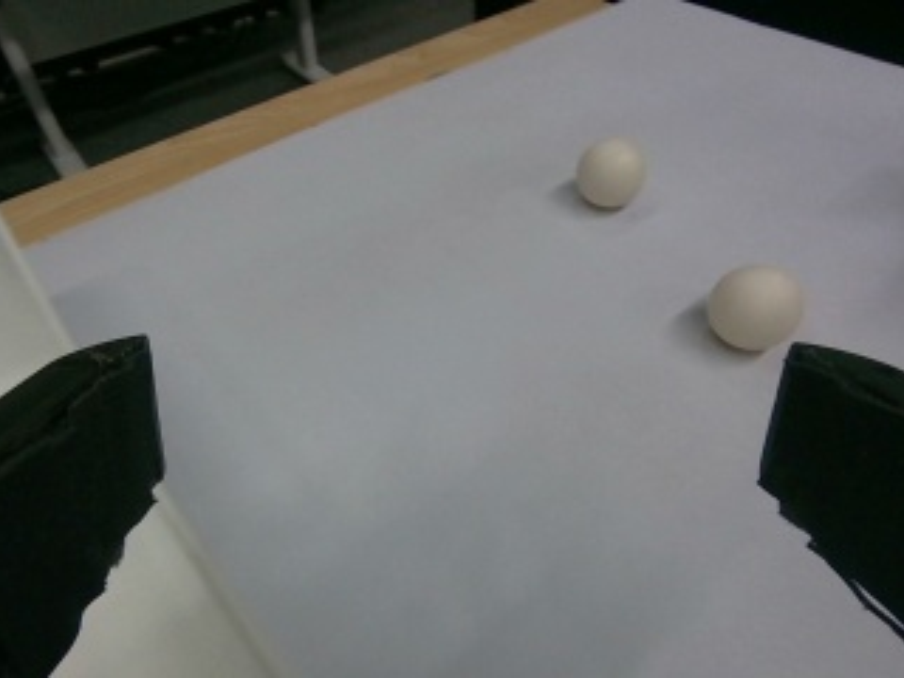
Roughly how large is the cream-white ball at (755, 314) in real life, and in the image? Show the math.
Physical span ≈ 3.7 cm
Edge pixels: (755, 266), (755, 348)
Span in pixels = 348 − 266 = 82 px
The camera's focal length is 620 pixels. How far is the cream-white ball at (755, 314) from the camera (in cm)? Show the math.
Distance from the camera = focal length × physical span ÷ span in pixels = 620 × 3.7 ÷ 82 = 28.0 cm
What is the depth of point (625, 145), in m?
0.36
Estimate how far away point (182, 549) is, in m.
0.23
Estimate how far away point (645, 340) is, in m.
0.30
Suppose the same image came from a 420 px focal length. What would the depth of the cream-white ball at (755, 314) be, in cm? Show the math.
Distance from the camera = focal length × physical span ÷ span in pixels = 420 × 3.7 ÷ 82 = 19.0 cm
